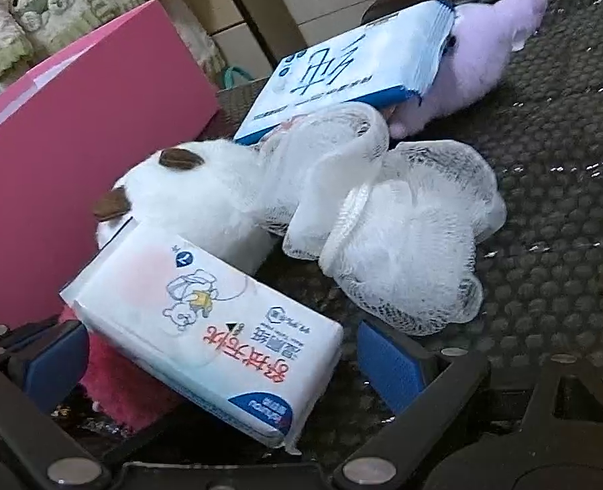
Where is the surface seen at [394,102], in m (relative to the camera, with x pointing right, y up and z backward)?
(0.041, 0.060, -0.208)

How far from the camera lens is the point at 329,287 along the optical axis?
0.656ft

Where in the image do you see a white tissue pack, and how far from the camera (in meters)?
(215,333), 0.148 meters

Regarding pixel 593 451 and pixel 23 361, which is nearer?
pixel 593 451

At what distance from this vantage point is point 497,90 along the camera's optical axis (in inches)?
9.69

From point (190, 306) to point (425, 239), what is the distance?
0.07 meters

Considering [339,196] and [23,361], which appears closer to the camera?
[23,361]

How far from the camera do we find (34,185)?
257 mm

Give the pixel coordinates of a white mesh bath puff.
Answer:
(402, 219)

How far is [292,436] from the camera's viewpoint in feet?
0.47

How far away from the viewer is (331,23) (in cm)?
106.4

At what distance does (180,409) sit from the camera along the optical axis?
155mm

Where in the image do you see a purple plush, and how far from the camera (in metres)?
(483, 51), 0.223 metres

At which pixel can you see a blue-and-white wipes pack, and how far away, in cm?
(355, 64), 23.9 cm

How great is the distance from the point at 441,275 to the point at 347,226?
0.03 metres

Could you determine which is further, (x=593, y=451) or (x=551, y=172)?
(x=551, y=172)

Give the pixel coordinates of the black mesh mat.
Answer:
(596, 353)

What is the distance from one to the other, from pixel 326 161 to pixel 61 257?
0.19m

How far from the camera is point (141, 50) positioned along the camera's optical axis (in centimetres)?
33.8

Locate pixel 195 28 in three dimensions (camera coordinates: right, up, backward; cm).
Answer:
(-27.7, 59.3, -126.3)

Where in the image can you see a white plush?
(195, 186)

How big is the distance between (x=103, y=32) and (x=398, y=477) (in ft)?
1.45

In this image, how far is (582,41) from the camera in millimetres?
240
